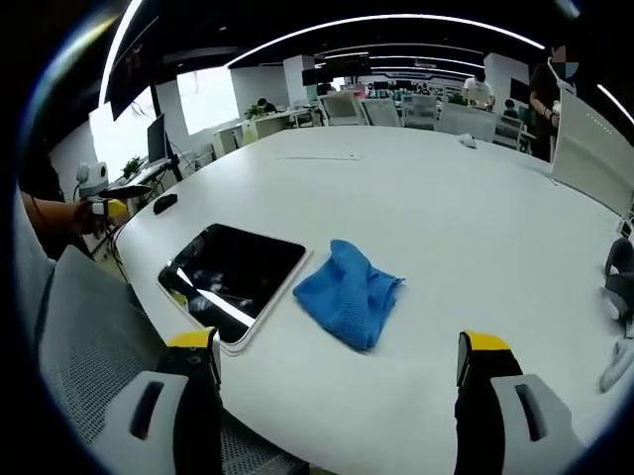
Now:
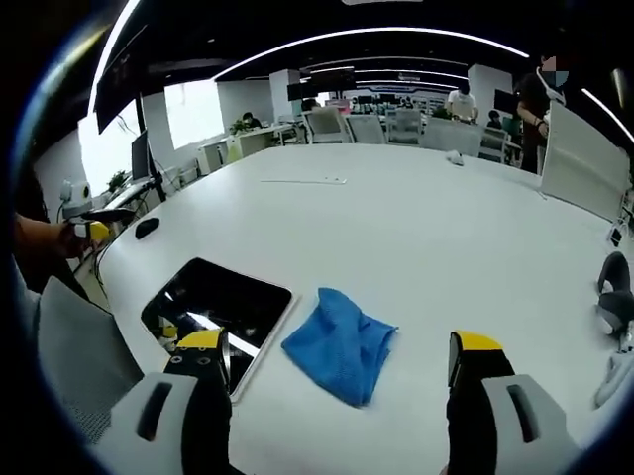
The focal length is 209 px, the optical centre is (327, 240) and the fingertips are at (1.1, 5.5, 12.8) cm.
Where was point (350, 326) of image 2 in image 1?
[358, 276]
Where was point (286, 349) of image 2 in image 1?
[297, 295]
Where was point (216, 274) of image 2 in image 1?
[232, 237]
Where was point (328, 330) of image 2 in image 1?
[338, 278]
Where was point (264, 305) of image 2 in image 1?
[279, 260]
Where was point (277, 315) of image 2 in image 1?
[290, 267]
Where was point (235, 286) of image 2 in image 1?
[251, 245]
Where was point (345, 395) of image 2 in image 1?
[351, 340]
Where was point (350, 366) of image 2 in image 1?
[357, 313]
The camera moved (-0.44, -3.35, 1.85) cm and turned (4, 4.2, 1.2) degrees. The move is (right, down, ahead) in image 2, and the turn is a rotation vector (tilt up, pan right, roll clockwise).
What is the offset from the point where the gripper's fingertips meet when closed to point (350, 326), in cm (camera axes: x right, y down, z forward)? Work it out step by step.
In image 1: (358, 276)
Lens distortion: too large to triangulate
Depth by eye ≈ 18.3 cm
Right of the camera ≈ 2.1 cm
Down from the camera ≈ 8.1 cm
Offset = (right, down, depth) - fingertips = (2.1, 8.1, 18.3) - (1.1, 5.5, 12.8) = (1.0, 2.6, 5.5) cm
Is that point where the fingertips would close? no
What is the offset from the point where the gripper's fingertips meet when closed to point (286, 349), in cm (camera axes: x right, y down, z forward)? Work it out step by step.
In image 1: (297, 295)
Lens distortion: too large to triangulate
Depth by eye ≈ 18.0 cm
Right of the camera ≈ -3.9 cm
Down from the camera ≈ 10.7 cm
Offset = (right, down, depth) - fingertips = (-3.9, 10.7, 18.0) - (1.1, 5.5, 12.8) = (-5.0, 5.2, 5.2) cm
Is that point where the fingertips would close? no
